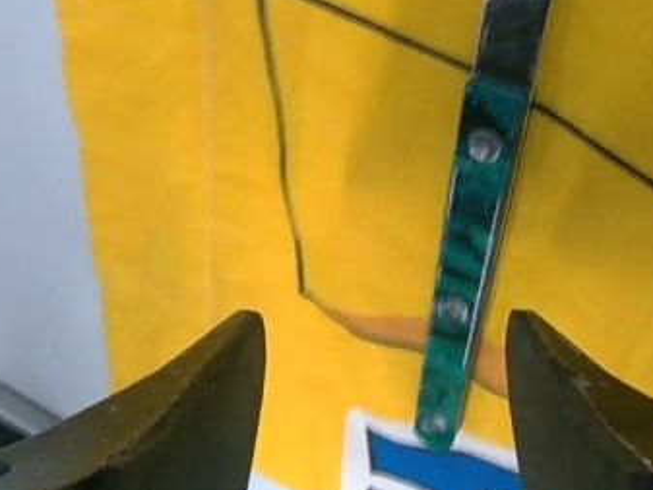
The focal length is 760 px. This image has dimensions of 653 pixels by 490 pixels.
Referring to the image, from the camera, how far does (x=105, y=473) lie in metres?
0.075

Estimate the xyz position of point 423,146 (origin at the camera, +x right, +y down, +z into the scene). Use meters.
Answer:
(0.020, -0.021, 0.157)

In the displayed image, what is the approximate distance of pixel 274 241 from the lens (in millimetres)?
200

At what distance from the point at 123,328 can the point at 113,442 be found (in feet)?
0.625

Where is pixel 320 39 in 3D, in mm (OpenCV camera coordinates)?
(-1, -42, 154)

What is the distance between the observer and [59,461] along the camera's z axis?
0.079m

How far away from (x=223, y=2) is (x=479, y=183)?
66 millimetres

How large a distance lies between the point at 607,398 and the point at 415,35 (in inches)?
3.08

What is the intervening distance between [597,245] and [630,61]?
0.134 ft

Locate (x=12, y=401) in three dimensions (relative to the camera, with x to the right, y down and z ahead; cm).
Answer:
(-14.4, 7.2, 36.9)

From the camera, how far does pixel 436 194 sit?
0.534 feet

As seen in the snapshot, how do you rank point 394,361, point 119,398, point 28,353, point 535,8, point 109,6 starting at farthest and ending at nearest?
1. point 28,353
2. point 394,361
3. point 109,6
4. point 535,8
5. point 119,398

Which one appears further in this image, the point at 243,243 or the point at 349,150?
the point at 243,243

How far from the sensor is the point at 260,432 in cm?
26.6

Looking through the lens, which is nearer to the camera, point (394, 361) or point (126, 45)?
point (126, 45)

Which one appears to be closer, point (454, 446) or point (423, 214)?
point (423, 214)

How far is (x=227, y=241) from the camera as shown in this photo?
0.211 metres

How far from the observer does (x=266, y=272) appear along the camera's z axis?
0.210 m

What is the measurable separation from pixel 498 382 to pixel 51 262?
0.161 metres

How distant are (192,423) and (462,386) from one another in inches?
4.24

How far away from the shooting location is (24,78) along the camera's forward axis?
21.6cm

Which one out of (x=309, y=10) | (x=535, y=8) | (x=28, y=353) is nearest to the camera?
(x=535, y=8)

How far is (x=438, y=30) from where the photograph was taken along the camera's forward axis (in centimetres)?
13.9
